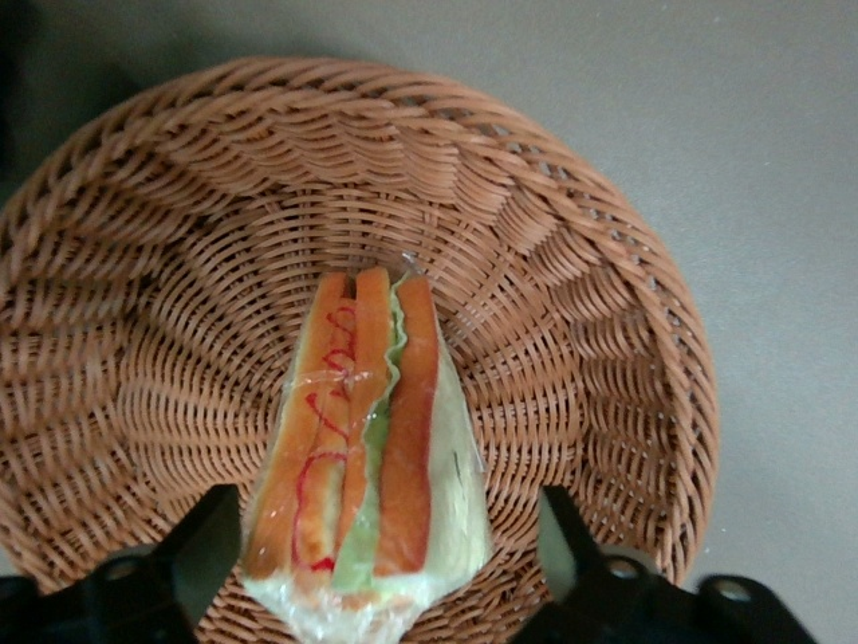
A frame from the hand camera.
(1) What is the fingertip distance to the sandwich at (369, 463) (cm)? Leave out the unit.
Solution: 3.2
